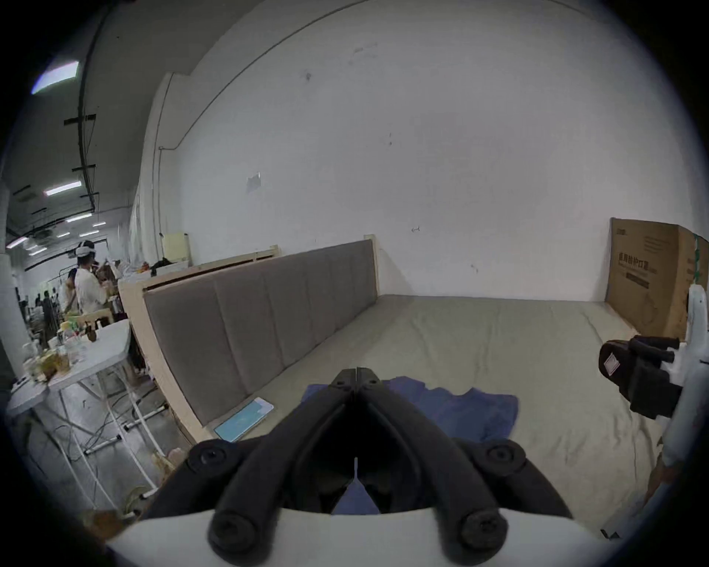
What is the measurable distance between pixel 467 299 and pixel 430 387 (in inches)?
28.26

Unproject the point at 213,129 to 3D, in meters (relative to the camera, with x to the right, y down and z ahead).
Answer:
(-1.810, -1.986, 1.791)

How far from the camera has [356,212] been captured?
1.27m

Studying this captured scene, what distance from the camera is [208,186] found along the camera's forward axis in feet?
6.60

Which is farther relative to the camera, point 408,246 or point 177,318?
point 408,246

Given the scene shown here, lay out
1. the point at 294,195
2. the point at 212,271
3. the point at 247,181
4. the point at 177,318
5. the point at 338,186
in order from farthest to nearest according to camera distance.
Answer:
the point at 247,181
the point at 294,195
the point at 338,186
the point at 212,271
the point at 177,318

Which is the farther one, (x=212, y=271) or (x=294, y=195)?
(x=294, y=195)

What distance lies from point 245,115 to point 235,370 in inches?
92.31

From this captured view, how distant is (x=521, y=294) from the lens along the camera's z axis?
922mm

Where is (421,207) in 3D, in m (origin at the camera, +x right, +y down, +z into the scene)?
(0.369, -0.431, 1.083)

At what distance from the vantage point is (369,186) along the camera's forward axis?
118.4cm

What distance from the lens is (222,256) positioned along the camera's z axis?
85.14 inches

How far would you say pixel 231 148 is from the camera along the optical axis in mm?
1671

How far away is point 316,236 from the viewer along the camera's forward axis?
145.5cm

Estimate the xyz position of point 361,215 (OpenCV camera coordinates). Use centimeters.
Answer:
(4.2, -42.9, 126.1)

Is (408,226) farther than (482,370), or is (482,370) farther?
(408,226)

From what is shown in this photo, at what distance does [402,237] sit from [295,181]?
35.73 inches

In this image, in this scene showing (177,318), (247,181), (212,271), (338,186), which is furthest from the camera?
(247,181)

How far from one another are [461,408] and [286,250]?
157.3 cm

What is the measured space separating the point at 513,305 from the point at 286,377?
1068 mm

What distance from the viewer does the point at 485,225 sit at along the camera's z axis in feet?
3.10

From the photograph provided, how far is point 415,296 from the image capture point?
119.0 centimetres

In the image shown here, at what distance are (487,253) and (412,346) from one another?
2.283 feet
